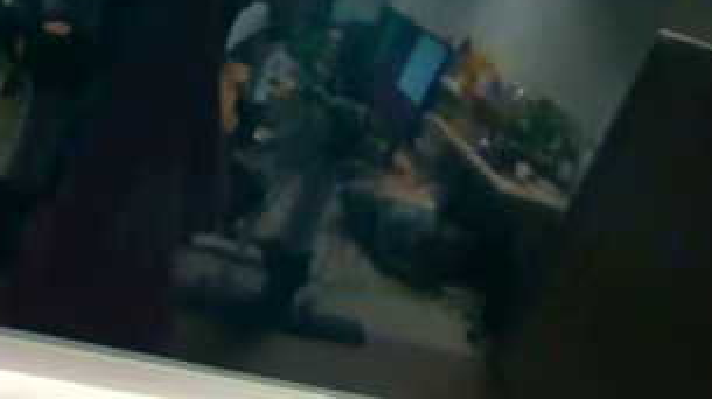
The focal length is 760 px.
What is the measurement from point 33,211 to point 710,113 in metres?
0.464

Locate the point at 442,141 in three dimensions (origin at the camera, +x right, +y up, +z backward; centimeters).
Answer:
(5.9, 3.8, -51.1)

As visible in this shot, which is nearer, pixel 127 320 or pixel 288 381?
pixel 127 320

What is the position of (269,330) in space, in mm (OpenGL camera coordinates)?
(-60, -94, -540)

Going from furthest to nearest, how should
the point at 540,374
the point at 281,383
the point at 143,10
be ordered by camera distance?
the point at 540,374
the point at 281,383
the point at 143,10

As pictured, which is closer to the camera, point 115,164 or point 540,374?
point 115,164

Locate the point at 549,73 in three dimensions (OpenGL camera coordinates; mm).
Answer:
(130, 83, -505)

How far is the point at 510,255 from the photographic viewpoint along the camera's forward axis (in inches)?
21.84

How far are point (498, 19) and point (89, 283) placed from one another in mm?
313

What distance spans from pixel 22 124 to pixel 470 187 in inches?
11.19

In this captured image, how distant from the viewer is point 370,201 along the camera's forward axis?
1.699 feet

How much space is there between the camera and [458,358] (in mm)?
581

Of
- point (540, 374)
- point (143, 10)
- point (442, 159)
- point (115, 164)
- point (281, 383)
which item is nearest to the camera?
point (143, 10)

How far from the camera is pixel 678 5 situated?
0.503 metres

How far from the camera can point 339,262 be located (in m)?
0.530

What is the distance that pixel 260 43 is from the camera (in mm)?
466

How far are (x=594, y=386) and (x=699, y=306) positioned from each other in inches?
4.33

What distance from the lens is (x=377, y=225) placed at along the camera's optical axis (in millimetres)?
526

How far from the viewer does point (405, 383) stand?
0.580m

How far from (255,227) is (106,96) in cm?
12.1

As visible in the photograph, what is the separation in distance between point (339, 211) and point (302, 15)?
130mm

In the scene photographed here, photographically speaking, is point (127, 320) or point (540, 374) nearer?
point (127, 320)

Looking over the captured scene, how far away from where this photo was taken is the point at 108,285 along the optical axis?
50.6cm
